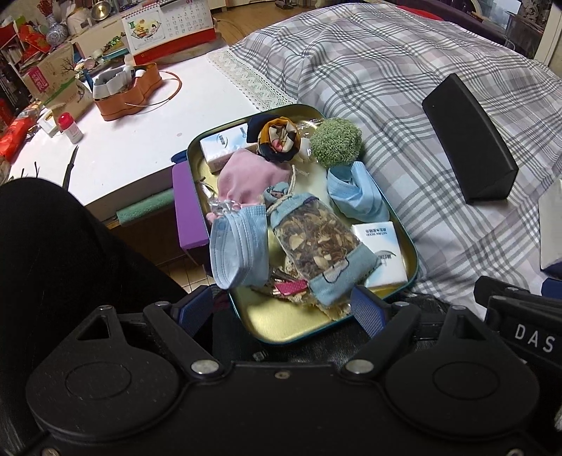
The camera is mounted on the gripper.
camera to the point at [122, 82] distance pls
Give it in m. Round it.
0.43 meters

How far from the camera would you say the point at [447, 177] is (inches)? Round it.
10 inches

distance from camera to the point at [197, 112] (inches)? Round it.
18 inches

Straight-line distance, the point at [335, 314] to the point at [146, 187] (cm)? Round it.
36 centimeters

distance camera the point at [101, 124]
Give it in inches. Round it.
19 inches

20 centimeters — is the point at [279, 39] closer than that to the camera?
nope

